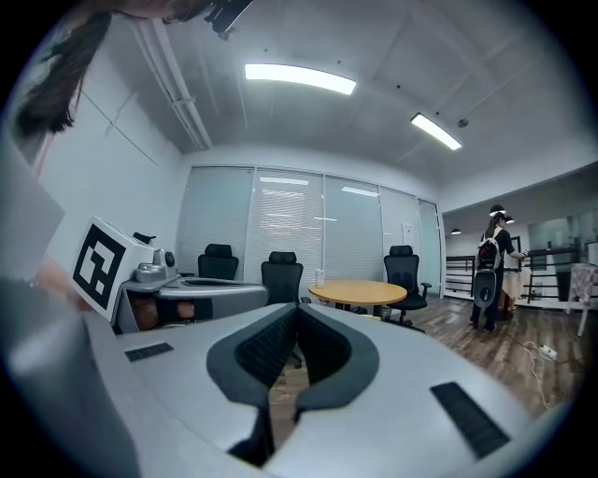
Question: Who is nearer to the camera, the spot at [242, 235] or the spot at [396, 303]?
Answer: The spot at [396, 303]

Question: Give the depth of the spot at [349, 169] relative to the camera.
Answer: Approx. 2.31 m

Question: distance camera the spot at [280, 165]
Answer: Approx. 2.10 m

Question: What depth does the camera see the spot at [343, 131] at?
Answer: Approx. 2.39 m

